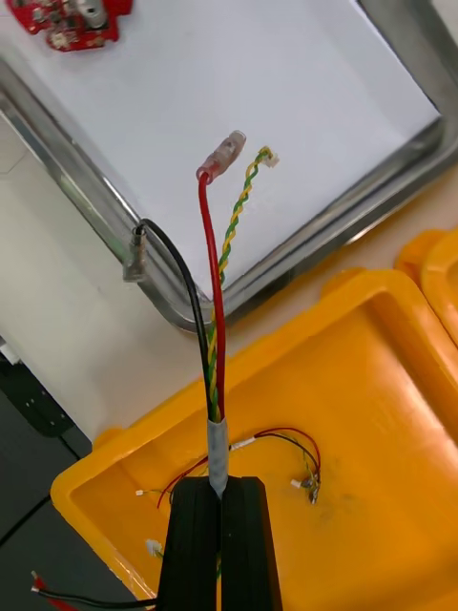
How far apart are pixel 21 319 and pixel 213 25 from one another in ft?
0.909

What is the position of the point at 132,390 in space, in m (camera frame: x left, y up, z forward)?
(0.079, -0.076, 0.334)

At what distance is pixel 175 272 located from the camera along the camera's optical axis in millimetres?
304

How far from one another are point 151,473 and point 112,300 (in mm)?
164

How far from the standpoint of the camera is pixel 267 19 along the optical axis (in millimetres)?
258

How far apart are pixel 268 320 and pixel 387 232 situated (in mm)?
113

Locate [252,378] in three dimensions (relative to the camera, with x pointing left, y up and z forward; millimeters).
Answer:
(-27, -62, 318)

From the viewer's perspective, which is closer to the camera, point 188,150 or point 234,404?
point 188,150

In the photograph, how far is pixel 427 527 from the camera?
0.336m

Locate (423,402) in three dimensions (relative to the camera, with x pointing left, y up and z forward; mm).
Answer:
(-168, -81, 311)

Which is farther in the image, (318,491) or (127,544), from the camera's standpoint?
(318,491)

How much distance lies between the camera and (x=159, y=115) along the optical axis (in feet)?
0.912

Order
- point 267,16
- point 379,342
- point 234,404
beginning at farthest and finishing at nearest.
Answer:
point 234,404
point 379,342
point 267,16

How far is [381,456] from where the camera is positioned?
0.324m

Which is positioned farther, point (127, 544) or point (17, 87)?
point (127, 544)

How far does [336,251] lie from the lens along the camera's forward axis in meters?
0.291

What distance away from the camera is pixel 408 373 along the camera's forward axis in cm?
30.6

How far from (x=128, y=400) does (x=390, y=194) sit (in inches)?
10.51

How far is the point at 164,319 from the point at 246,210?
111mm

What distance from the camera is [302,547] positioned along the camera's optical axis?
351 millimetres

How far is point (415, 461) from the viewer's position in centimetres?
32.3

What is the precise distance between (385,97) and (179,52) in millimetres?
150

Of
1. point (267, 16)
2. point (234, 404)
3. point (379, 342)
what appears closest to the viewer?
point (267, 16)
